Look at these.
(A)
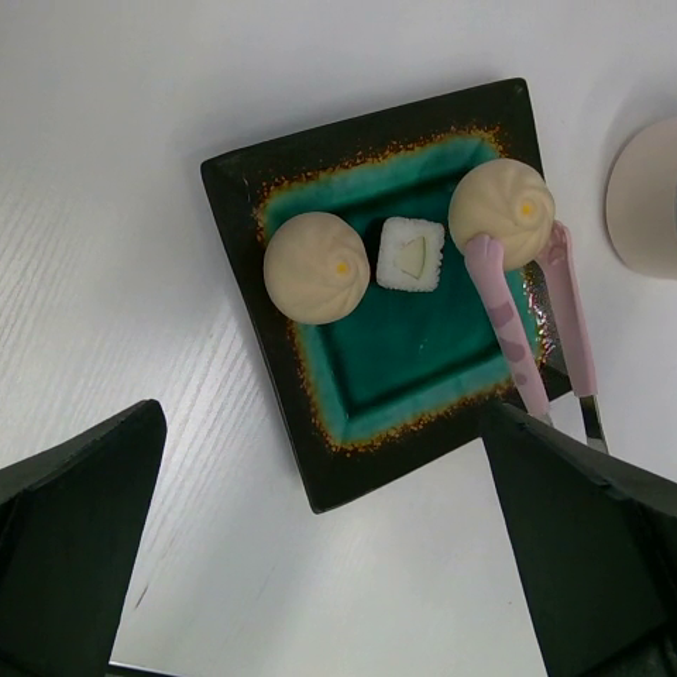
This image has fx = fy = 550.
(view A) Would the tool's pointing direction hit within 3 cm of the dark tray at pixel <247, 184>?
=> no
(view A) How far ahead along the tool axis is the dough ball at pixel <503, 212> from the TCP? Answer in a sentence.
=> The remaining forward travel before the fingers are even with the dough ball at pixel <503, 212> is 15.8 cm.
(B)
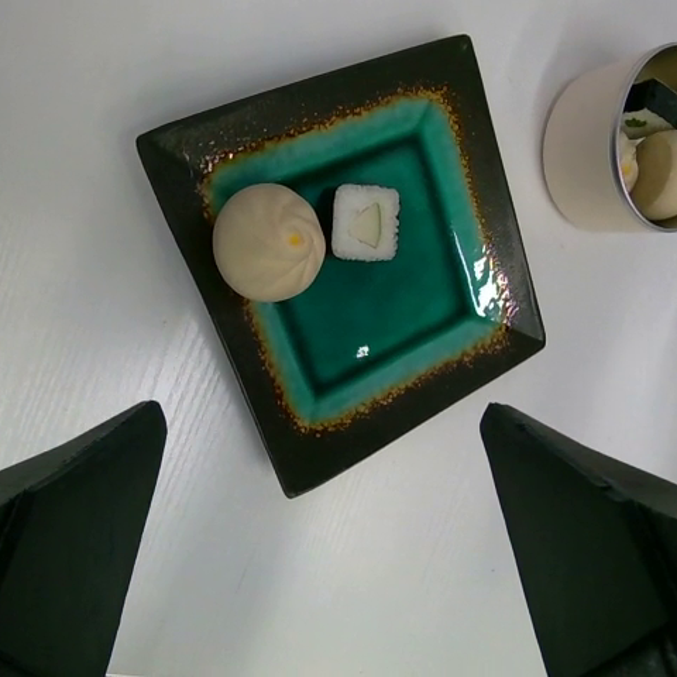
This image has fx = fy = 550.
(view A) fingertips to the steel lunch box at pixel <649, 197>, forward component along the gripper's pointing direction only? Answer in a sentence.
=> Along the gripper's pointing direction, the steel lunch box at pixel <649, 197> lies ahead of the fingertips by 22.6 cm.
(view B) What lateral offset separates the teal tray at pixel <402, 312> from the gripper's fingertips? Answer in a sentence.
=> In the left-right direction, the teal tray at pixel <402, 312> is displaced from the claw by 4.4 cm to the right.
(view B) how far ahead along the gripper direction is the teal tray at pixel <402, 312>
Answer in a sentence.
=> The fingertips would come level with the teal tray at pixel <402, 312> after a forward move of 15.5 cm.
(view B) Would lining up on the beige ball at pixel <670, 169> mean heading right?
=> yes
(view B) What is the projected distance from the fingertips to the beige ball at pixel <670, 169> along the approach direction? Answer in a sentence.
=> Projected onto the approach axis, the distance from the fingertips to the beige ball at pixel <670, 169> comes to 23.6 cm.
